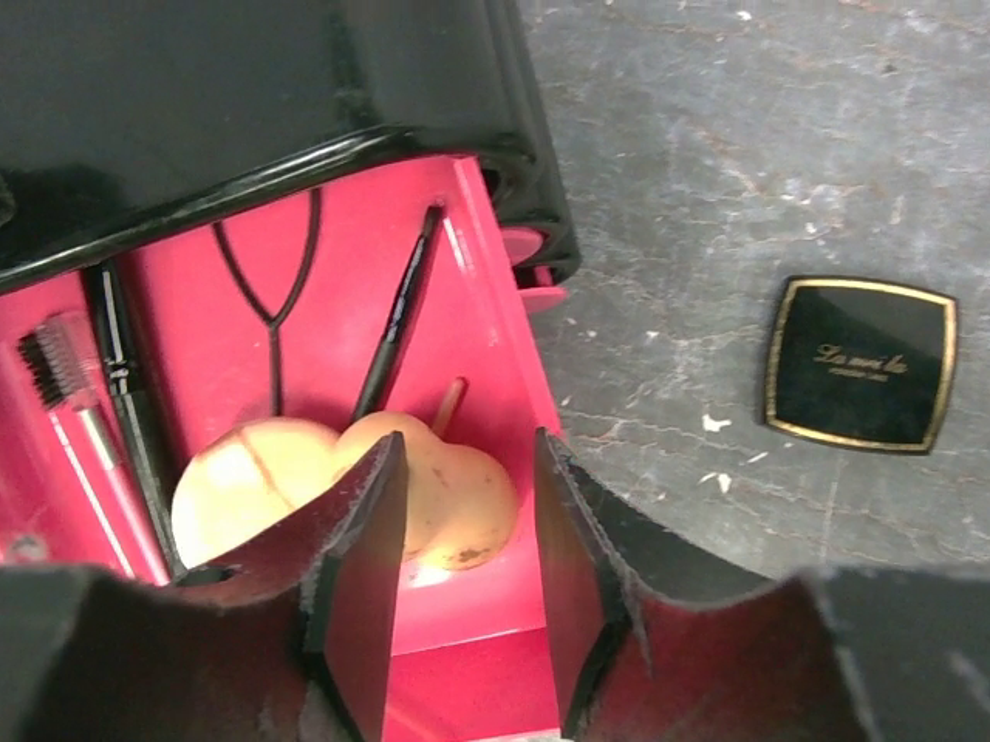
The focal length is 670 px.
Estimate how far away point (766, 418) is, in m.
0.268
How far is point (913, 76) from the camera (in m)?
0.273
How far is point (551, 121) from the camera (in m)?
0.308
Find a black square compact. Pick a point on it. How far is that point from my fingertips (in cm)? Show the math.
Where the fingertips would meet: at (469, 448), depth ≈ 15.0 cm
Black square compact: at (863, 336), depth ≈ 25.6 cm
Forward = object depth - fingertip depth = 25.6 - 15.0 = 10.6 cm
Right of the fingertips ≈ 15.1 cm
Down from the fingertips ≈ -3.1 cm
Distance = √(forward² + right² + down²) = √(10.6² + 15.1² + (-3.1)²) = 18.7 cm
